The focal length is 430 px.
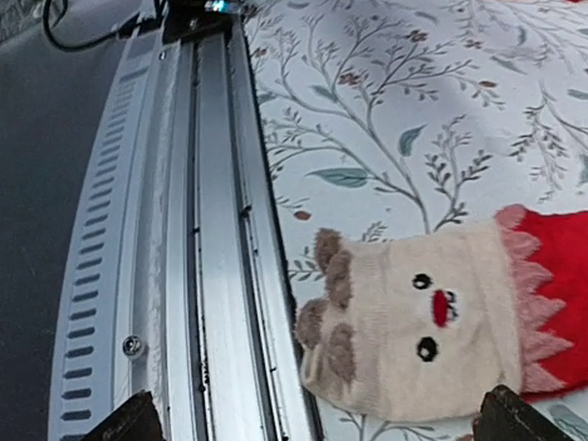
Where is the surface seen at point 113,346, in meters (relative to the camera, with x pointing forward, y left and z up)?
(0.191, 0.088, -0.062)

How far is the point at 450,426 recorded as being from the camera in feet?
0.464

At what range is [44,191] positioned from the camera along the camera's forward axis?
0.920ft

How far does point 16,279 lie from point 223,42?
0.265 metres

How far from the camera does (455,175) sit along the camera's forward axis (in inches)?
8.44

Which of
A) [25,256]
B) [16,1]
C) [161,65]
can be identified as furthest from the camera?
[16,1]

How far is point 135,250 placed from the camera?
0.226 m

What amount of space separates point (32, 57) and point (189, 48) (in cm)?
29.7

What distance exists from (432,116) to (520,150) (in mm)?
58

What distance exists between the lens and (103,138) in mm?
304

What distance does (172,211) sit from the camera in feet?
0.786

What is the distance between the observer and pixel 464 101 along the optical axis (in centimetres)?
24.9

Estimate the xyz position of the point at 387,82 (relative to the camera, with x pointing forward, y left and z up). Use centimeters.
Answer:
(27.6, -6.3, 9.4)

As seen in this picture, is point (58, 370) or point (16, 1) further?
point (16, 1)

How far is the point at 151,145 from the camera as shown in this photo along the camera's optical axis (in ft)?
0.928

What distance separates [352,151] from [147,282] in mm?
134

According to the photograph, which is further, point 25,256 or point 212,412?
point 25,256

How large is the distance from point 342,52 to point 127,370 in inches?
10.37

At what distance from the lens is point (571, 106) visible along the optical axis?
0.227 m

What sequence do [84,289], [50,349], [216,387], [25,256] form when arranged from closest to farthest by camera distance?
[216,387]
[50,349]
[84,289]
[25,256]

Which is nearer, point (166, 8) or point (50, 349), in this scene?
point (50, 349)

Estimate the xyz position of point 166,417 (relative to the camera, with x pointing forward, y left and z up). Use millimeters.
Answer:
(165, 55, -84)

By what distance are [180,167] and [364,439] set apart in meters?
0.190
